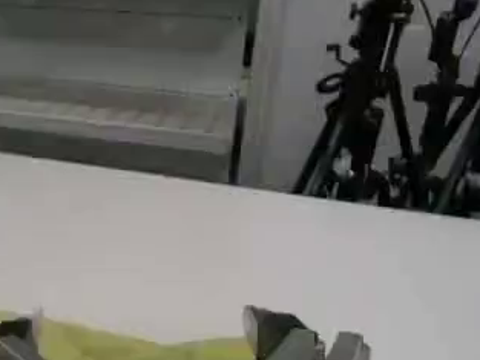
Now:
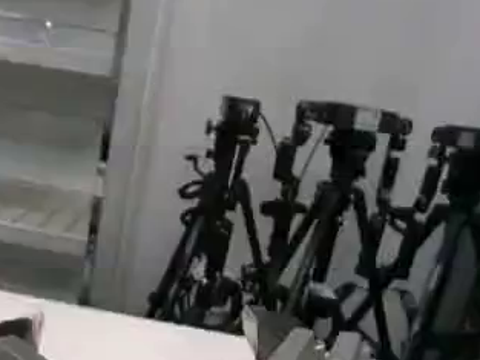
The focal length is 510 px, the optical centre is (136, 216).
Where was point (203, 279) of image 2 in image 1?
[348, 172]
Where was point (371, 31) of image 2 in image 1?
out of view
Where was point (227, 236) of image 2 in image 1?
[377, 125]
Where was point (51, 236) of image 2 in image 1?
[194, 137]
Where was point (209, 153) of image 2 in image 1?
[353, 41]
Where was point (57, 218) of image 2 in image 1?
[199, 119]
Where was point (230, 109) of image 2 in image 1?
out of view
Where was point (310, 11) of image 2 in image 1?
out of view
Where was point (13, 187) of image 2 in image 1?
[147, 95]
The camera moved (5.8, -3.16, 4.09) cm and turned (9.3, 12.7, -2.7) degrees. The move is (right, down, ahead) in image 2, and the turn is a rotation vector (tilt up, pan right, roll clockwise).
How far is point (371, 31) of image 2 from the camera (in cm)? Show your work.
Match in image 1: out of view, so can't triangulate
Depth by eye ≈ 140.8 cm
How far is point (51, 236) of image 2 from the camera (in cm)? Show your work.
Match in image 1: (194, 137)
Lens distortion: small
With the camera's turn undone = (194, 137) rotated by (-9.3, -12.7, 2.7) degrees = (82, 221)
Parallax in x = 82 - 51 = 31 px
Pixels from centre = 82 - 136 = -54 px
Depth = (focal length * move right - pixels from centre * move ahead) / parallax = (510 * 5.8 - (-54) * 4.09) / 31 = (2958 - (-220.86)) / 31 = 3178.86 / 31 = 102.5 cm
